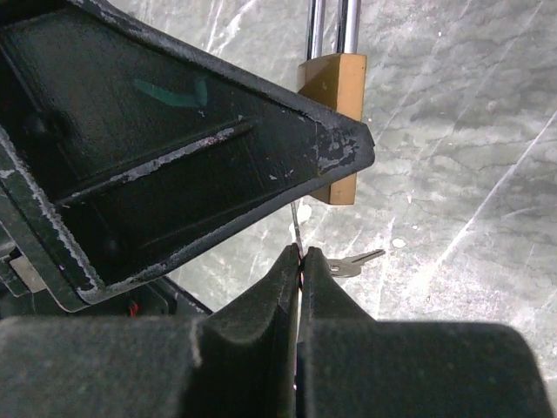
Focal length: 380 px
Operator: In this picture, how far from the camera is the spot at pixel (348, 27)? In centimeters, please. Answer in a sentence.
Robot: Measured from the camera, the spot at pixel (348, 27) is 11.3 centimeters away.
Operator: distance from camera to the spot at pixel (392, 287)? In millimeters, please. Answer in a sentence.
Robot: The spot at pixel (392, 287) sits 237 millimeters from the camera.
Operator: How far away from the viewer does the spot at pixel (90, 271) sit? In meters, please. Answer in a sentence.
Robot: From where the picture was taken, the spot at pixel (90, 271) is about 0.085 meters away.
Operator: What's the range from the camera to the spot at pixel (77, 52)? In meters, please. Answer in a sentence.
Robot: In this image, the depth of the spot at pixel (77, 52) is roughly 0.086 meters.
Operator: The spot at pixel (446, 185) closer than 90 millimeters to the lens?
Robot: No.
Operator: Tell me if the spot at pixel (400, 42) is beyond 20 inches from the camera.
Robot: No.
